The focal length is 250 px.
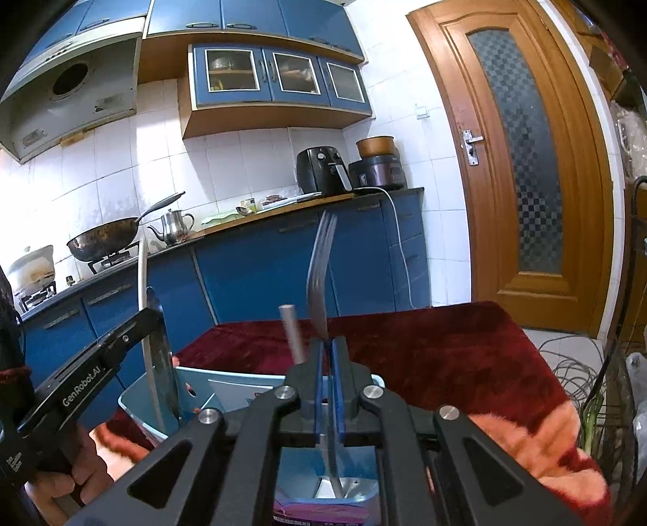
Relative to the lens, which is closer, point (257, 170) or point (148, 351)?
point (148, 351)

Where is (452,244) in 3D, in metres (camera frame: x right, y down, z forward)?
(0.749, -0.212, 1.301)

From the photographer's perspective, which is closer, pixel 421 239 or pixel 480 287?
pixel 480 287

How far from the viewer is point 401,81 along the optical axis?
1.070m

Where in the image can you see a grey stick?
(292, 332)

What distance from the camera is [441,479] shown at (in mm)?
49

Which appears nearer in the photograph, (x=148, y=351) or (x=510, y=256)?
(x=148, y=351)

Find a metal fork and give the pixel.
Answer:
[320, 263]

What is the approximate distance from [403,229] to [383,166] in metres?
0.366

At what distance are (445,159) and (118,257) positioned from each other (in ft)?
5.229

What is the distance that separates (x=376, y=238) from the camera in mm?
1123

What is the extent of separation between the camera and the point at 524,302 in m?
0.976

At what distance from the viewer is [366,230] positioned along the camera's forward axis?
1074mm

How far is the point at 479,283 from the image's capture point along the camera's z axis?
1.160 metres

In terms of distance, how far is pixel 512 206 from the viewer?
0.891 meters

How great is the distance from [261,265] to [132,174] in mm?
831

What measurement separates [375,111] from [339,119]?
0.800 feet

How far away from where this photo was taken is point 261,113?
0.980 m

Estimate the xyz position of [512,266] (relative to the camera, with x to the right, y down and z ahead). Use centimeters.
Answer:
(95.1, -7.6, 99.2)
